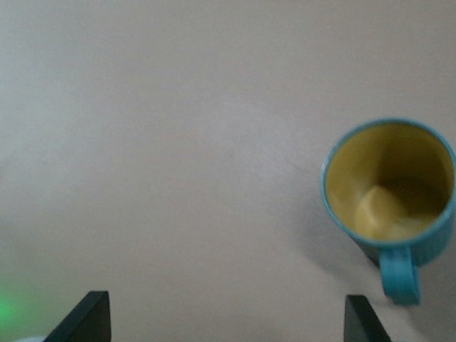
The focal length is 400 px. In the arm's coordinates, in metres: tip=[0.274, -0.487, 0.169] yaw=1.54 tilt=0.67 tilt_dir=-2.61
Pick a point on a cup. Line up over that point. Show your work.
Cup: at (390, 175)
Going straight down, the gripper lands at: (331, 337)
Offset right in the image ≈ 0.065 m
Offset up in the image ≈ 0.119 m
Image right, in the arm's axes = (cos(yaw), sin(yaw)) = (cos(1.54), sin(1.54)) = (0.031, 1.000)
Image up, in the arm's axes = (-sin(yaw), cos(yaw)) = (-1.000, 0.031)
Move = offset right × image right + offset up × image up = 0.065 × (0.031, 1.000) + 0.119 × (-1.000, 0.031) = (-0.117, 0.069) m
Target = tip + move = (0.274, -0.487) + (-0.117, 0.069) = (0.157, -0.418) m
Length of the move = √((-0.117)² + 0.069²) = 0.136 m
Lined up before the move (within 0.02 m)? 0.136 ≥ 0.02, so no
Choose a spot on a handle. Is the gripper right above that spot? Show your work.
Handle: at (399, 278)
Going straight down, the gripper lands at: (331, 337)
Offset right in the image ≈ 0.063 m
Offset up in the image ≈ 0.025 m
Image right, in the arm's axes = (cos(yaw), sin(yaw)) = (cos(1.54), sin(1.54)) = (0.031, 1.000)
Image up, in the arm's axes = (-sin(yaw), cos(yaw)) = (-1.000, 0.031)
Move = offset right × image right + offset up × image up = 0.063 × (0.031, 1.000) + 0.025 × (-1.000, 0.031) = (-0.023, 0.064) m
Target = tip + move = (0.274, -0.487) + (-0.023, 0.064) = (0.251, -0.423) m
Length of the move = √((-0.023)² + 0.064²) = 0.068 m
Lined up (within 0.02 m)? 0.068 ≥ 0.02, so no
